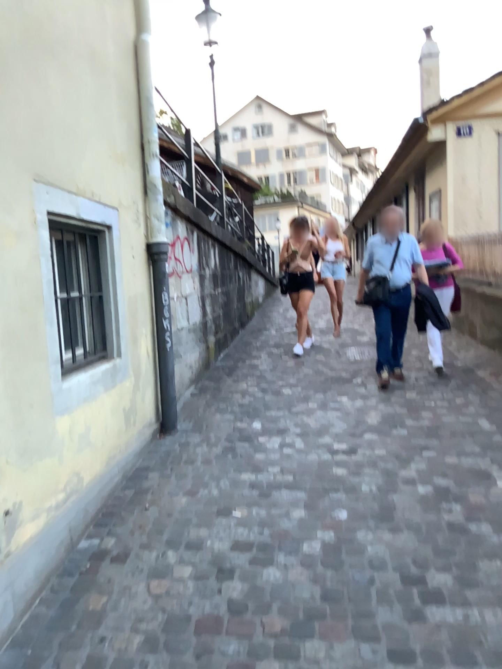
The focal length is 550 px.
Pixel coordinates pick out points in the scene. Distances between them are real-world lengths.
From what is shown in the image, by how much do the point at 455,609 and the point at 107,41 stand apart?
11.1ft

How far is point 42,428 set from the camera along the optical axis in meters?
2.26

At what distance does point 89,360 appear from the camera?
9.81 feet

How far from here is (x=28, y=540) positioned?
2.16 meters

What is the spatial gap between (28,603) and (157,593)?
49cm

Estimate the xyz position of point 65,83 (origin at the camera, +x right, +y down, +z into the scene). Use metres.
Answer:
(-0.89, -1.18, 2.68)

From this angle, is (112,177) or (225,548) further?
(112,177)

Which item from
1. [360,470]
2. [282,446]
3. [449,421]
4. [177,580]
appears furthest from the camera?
[449,421]

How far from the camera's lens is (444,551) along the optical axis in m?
2.35

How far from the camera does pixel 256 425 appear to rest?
13.0ft

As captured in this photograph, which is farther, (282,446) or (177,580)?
(282,446)

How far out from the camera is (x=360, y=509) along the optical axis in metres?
2.73

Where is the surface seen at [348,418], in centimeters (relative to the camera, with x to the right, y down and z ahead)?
(72, 67, 405)

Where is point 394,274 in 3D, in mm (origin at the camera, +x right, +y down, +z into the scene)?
(1288, -469, 4930)

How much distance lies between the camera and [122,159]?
3.47 metres

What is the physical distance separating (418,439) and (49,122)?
2.82m

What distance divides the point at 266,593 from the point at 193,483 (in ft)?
3.39

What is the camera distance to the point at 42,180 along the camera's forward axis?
2.44 meters

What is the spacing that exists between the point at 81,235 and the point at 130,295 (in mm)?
693

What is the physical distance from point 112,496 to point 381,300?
2.95m

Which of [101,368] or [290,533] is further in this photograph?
[101,368]

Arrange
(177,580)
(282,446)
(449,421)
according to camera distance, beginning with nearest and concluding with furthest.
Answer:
(177,580)
(282,446)
(449,421)

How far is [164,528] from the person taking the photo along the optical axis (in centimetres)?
263
